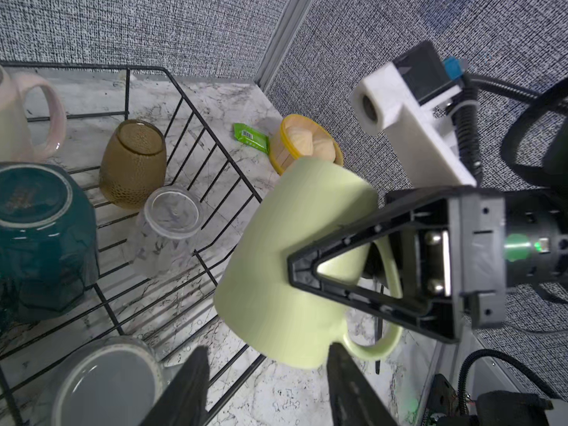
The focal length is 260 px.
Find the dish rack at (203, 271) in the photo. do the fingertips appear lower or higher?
Lower
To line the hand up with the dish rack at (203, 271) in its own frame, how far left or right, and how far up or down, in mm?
Left 78 millimetres / down 128 millimetres
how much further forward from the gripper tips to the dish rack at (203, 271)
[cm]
20.2 centimetres
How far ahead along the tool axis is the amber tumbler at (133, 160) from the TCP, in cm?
19.8 centimetres
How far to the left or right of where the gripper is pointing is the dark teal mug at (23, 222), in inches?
Left 5.5 inches
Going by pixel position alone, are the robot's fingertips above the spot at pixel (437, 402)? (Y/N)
Y
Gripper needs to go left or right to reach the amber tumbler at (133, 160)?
Left
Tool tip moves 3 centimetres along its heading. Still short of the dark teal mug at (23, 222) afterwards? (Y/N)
Y
